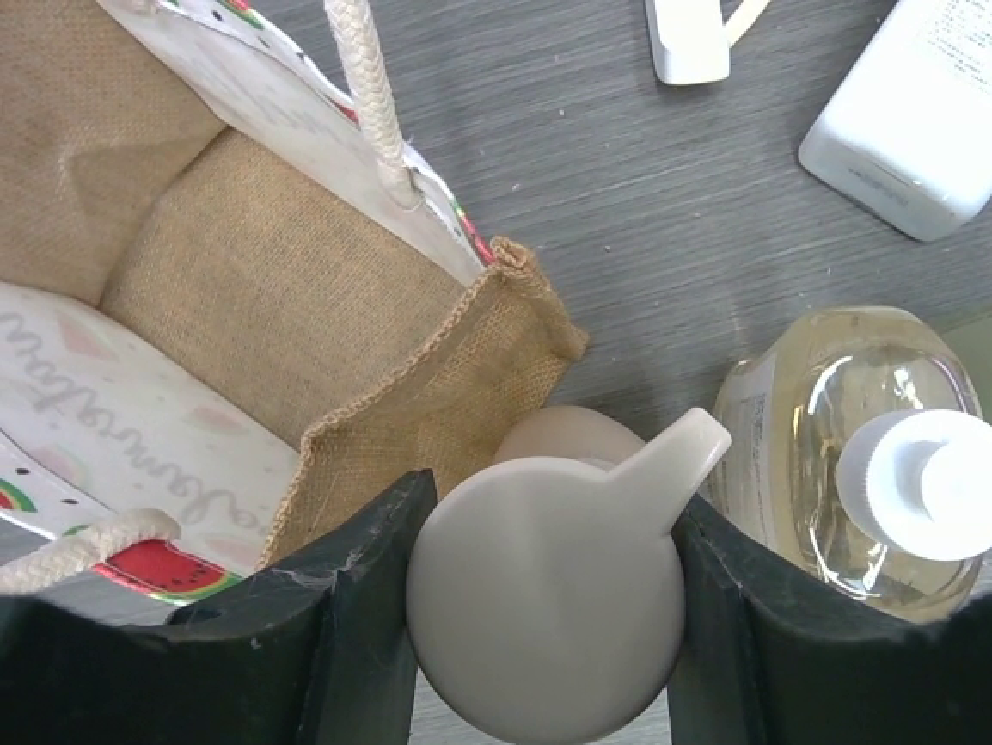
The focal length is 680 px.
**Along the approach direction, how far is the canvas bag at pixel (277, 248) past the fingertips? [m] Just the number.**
0.195

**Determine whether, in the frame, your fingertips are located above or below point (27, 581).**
above

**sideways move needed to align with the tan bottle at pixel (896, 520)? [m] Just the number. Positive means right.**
0.071

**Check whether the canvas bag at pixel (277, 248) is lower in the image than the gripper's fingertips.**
no

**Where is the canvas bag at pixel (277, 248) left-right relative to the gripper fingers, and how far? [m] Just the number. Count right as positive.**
-0.135

